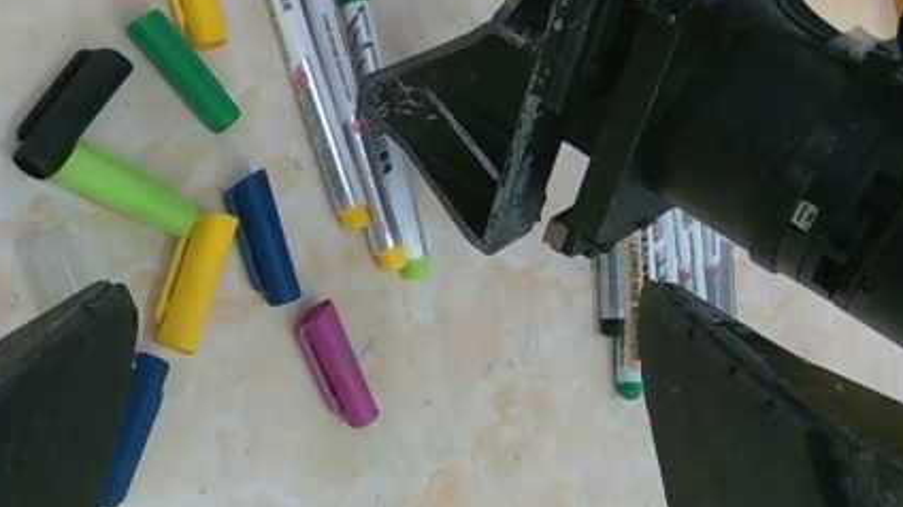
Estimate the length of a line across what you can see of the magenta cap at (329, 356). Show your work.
Physical span ≈ 4.2 cm
Edge pixels: (308, 308), (360, 427)
Apparent span = √((360 − 308)² + (427 − 308)²) = 130 px
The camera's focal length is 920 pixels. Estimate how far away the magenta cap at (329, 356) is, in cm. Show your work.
Depth = focal length × physical span ÷ apparent span = 920 × 4.2 ÷ 130 = 29.7 cm
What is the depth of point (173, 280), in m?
0.264
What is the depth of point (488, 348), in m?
0.354
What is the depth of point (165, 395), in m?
0.260
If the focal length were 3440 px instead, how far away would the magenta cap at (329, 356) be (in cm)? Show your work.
Depth = focal length × physical span ÷ apparent span = 3440 × 4.2 ÷ 130 = 111.1 cm
